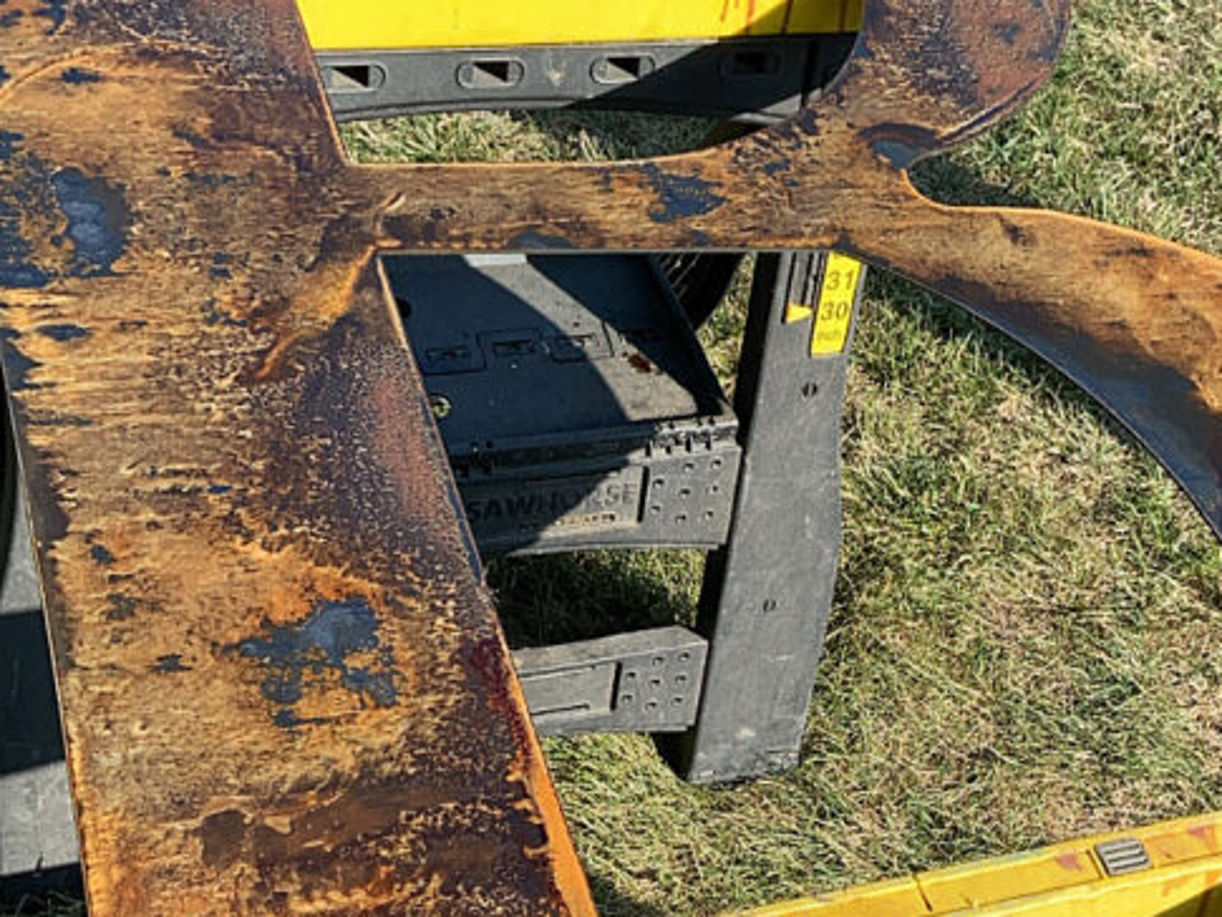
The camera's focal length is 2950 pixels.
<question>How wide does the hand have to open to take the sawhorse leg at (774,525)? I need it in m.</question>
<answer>0.08</answer>
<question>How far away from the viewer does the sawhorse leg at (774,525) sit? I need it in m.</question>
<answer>2.32</answer>
